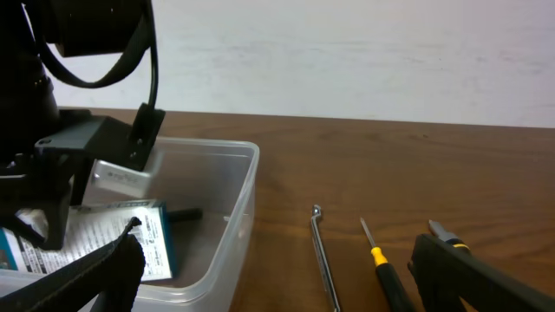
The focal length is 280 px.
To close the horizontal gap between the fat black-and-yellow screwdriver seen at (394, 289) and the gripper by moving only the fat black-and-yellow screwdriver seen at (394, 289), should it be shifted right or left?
left
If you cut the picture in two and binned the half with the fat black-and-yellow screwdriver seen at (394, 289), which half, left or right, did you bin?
right
